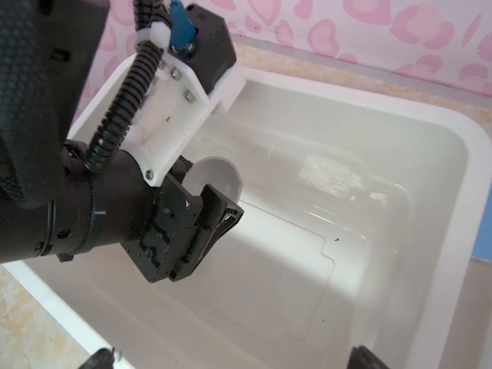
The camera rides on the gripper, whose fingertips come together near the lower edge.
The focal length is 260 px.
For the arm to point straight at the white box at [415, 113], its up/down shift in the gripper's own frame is 2.6 in up.
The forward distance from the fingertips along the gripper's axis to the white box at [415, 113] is 4.6 in.
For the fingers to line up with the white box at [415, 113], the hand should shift 4.9 in to the right.
